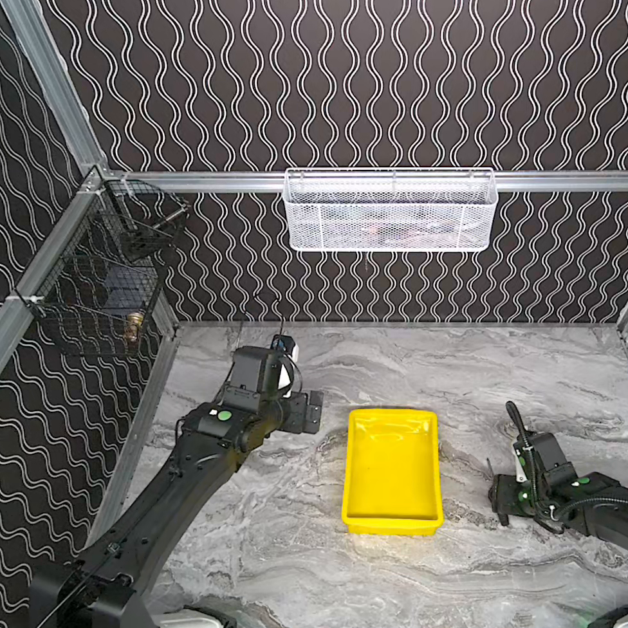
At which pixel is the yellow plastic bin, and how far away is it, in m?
(392, 484), 0.957 m
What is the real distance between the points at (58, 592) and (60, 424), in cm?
53.0
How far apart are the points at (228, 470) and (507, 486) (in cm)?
48.0
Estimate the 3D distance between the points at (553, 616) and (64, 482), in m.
0.89
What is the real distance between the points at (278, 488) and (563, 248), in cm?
82.1
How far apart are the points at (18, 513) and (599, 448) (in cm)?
106.0
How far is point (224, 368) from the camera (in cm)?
114.7
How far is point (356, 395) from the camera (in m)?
1.09
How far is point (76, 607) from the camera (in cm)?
45.7
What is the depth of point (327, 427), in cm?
103.8
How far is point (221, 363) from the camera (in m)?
1.15
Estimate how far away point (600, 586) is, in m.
0.84
